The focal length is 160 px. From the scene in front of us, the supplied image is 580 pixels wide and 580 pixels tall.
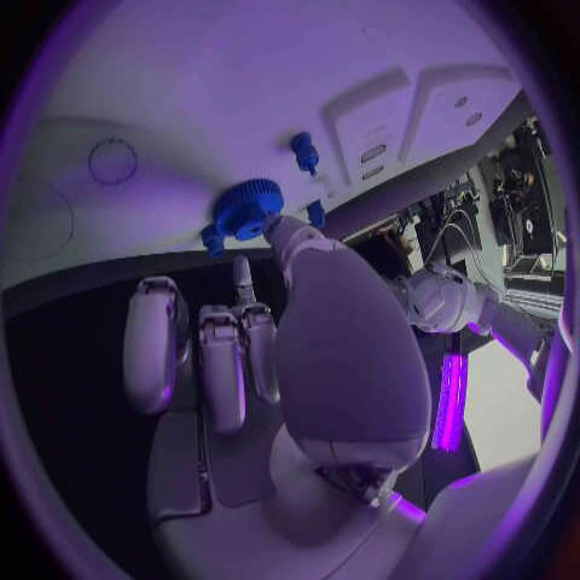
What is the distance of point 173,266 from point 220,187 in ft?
0.430

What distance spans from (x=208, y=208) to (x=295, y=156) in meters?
0.074

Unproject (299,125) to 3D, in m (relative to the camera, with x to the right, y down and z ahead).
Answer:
(0.008, -0.077, 0.077)

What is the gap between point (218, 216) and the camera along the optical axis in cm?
11.6

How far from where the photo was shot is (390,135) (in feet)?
0.317

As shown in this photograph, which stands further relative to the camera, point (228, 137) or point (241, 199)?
point (241, 199)

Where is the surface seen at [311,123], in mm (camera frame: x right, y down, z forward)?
(16, -79, 78)

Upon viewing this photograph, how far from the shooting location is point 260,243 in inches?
9.96

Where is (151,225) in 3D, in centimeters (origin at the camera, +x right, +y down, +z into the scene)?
(-9.7, -3.8, 9.3)

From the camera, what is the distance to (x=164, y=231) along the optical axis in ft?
0.355

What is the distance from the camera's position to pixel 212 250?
0.145 metres

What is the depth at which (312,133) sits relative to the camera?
0.086 m

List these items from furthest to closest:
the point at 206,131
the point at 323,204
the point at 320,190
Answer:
the point at 323,204 > the point at 320,190 > the point at 206,131

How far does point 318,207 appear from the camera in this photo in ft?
0.642

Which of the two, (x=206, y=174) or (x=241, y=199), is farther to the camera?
(x=241, y=199)

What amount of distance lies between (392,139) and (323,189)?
0.086 meters

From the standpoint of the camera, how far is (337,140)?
9.7 centimetres

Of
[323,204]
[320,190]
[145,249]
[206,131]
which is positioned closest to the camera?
[206,131]

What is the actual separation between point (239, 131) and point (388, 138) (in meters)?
0.121

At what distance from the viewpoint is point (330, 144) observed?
0.328ft

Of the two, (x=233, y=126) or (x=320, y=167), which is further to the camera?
(x=320, y=167)

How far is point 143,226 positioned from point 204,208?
4.9cm

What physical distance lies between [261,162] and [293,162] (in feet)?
0.087
